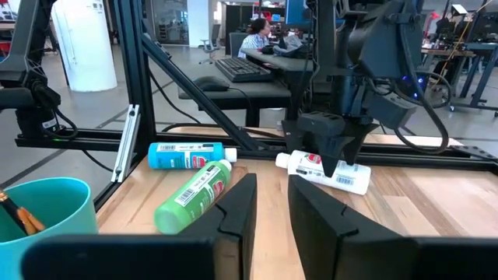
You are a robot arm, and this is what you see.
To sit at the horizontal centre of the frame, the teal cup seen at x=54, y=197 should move right.
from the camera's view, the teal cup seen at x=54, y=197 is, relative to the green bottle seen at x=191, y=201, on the left.
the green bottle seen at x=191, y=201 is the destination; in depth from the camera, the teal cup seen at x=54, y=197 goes farther
